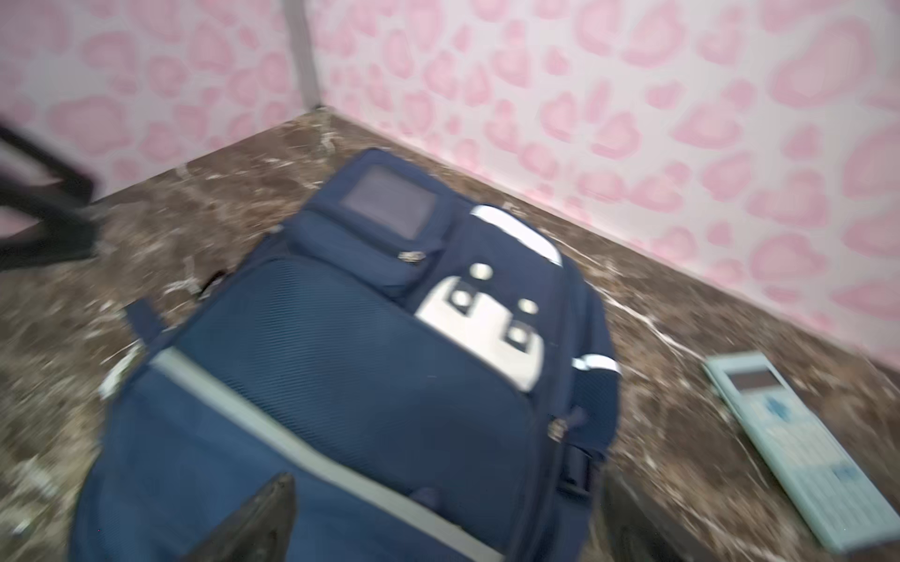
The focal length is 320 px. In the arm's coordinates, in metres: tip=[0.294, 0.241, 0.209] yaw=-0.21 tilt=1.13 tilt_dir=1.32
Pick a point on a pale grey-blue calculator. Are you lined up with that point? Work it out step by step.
Pale grey-blue calculator: pixel (798, 452)
Going straight down, the gripper lands at: (431, 504)
Gap right in the image ≈ 0.356 m
Gap up in the image ≈ 0.050 m
Image right, in the arm's axes = (cos(yaw), sin(yaw)) = (cos(-0.21), sin(-0.21)) = (0.978, -0.208)
Image up, in the arm's axes = (-sin(yaw), cos(yaw)) = (0.208, 0.978)
Move = gap right × image right + gap up × image up = 0.356 × (0.978, -0.208) + 0.050 × (0.208, 0.978) = (0.359, -0.025) m
New position = tip + move = (0.294, 0.241) + (0.359, -0.025) = (0.653, 0.216) m
Distance to move = √(0.359² + (-0.025)²) = 0.360 m
Lined up (within 0.02 m)? 0.360 ≥ 0.02, so no
